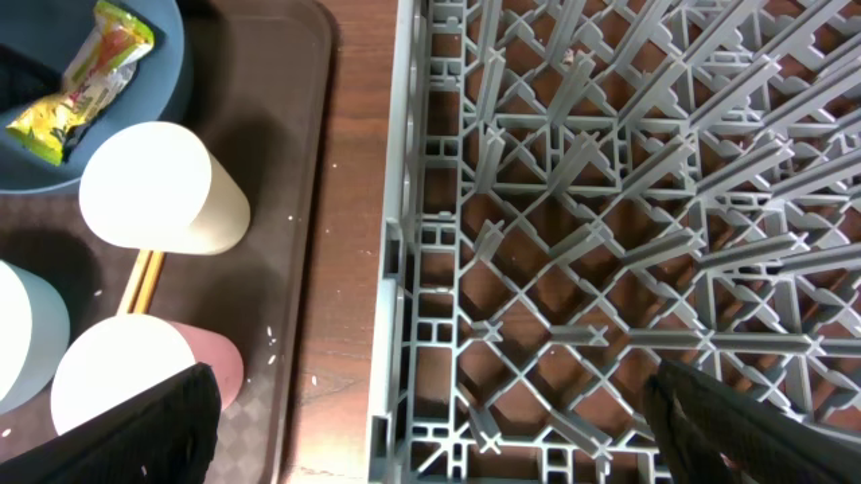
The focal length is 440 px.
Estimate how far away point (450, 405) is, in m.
0.286
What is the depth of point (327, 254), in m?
0.326
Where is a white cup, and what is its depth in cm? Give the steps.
Pixel: (163, 199)
Opposite edges: (160, 249), (173, 123)
Size in pixels = √((173 - 160)² + (249 - 123)²) = 127 px
True size ≈ 7.4 cm
Distance from the camera = focal length × true size / size in pixels = 440 × 7.4 / 127 = 25.6 cm
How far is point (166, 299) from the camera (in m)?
0.319
